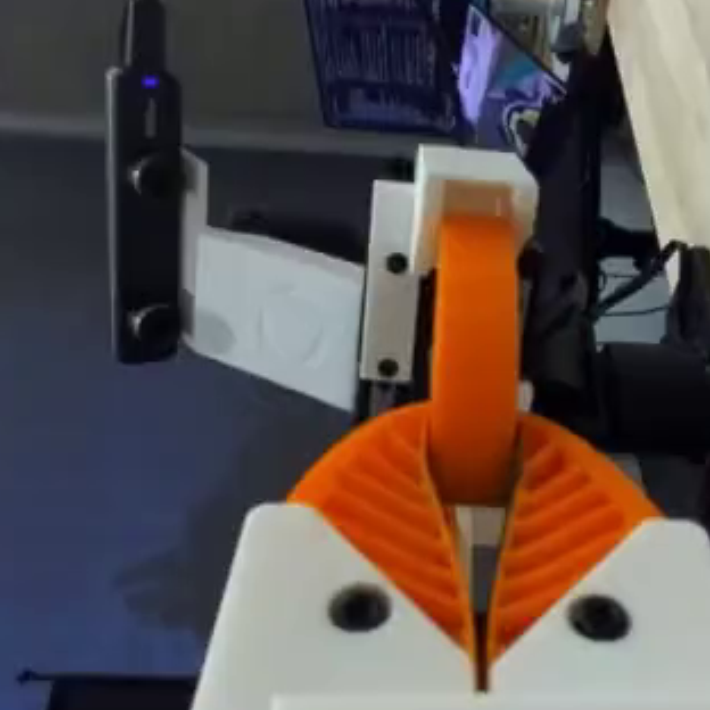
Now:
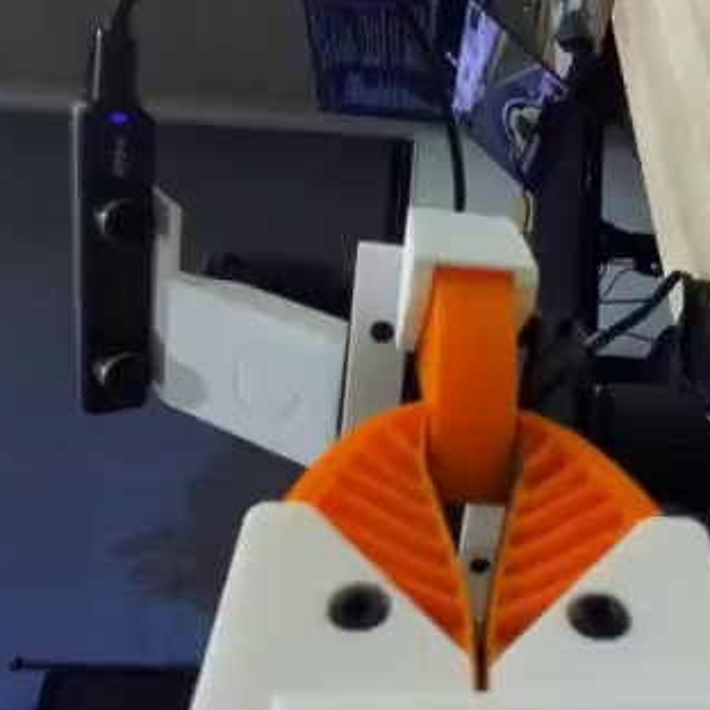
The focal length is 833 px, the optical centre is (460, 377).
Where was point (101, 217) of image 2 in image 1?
[134, 174]
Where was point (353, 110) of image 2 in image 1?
[356, 124]
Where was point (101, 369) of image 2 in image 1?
[135, 320]
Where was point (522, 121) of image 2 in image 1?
[522, 124]
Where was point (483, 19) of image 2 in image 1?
[483, 25]
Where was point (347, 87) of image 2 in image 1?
[350, 102]
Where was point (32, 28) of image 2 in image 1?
[39, 53]
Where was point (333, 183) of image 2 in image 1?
[335, 201]
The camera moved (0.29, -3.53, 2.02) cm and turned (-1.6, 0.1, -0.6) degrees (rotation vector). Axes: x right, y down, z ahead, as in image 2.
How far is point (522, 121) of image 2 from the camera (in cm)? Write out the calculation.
In image 1: (522, 124)
Lens distortion: small
Corrected for the turn = (522, 124) rotated by (1.6, -0.1, 0.6) degrees = (524, 99)
Disparity in y = 99 - 121 = -22 px
Pixels from centre = 99 - 377 = -278 px
Depth = (focal length * move down - pixels from centre * move ahead) / disparity = (833 * (-3.53) - (-278) * 2.02) / (-22) = (-2940.49 - (-561.56)) / (-22) = -2378.93 / (-22) = 108.1 cm
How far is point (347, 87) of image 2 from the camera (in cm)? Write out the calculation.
In image 1: (350, 102)
Lens distortion: small
Corrected for the turn = (350, 102) rotated by (1.6, -0.1, 0.6) degrees = (350, 75)
Disparity in y = 75 - 87 = -12 px
Pixels from centre = 75 - 377 = -302 px
Depth = (focal length * move down - pixels from centre * move ahead) / disparity = (833 * (-3.53) - (-302) * 2.02) / (-12) = (-2940.49 - (-610.04)) / (-12) = -2330.45 / (-12) = 194.2 cm
